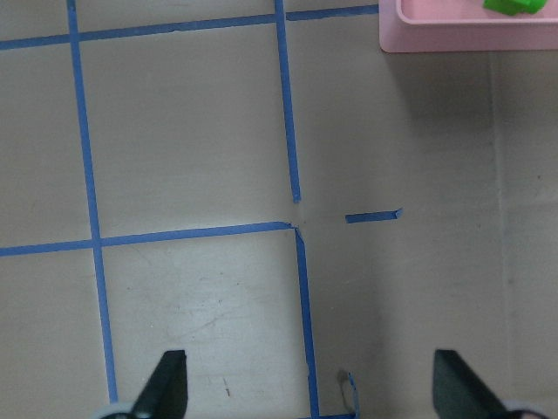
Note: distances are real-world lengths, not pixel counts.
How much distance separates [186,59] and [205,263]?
0.784ft

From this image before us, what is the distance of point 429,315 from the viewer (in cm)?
48.3

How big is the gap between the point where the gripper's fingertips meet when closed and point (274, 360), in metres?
0.35

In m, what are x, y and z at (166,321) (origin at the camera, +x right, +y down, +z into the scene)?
(-0.137, 0.132, 0.484)

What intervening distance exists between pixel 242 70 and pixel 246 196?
0.15 meters

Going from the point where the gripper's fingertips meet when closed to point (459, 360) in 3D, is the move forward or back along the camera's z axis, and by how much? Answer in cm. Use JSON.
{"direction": "back", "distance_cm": 2.6}

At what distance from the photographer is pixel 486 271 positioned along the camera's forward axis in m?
0.48

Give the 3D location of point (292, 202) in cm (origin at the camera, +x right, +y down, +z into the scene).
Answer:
(1.3, -1.0, 47.8)

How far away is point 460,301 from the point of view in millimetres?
482

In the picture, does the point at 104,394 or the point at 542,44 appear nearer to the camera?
the point at 542,44

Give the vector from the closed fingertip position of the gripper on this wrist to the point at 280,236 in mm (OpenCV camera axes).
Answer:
(-14, -28, 319)

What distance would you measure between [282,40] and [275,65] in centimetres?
2.9

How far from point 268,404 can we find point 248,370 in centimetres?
4.8

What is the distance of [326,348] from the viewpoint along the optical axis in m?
0.48

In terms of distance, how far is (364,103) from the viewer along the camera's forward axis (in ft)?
1.55

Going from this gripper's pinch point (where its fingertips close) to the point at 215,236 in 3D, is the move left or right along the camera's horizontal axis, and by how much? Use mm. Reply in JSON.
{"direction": "left", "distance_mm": 90}

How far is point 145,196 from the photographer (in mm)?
478

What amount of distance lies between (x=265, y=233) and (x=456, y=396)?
0.36 metres

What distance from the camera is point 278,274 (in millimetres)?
482

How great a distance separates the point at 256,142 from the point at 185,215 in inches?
4.73

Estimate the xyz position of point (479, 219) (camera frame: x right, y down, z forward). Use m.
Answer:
(0.234, 0.010, 0.478)

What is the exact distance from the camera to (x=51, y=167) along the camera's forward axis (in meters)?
0.48

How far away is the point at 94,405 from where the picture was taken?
0.49 metres
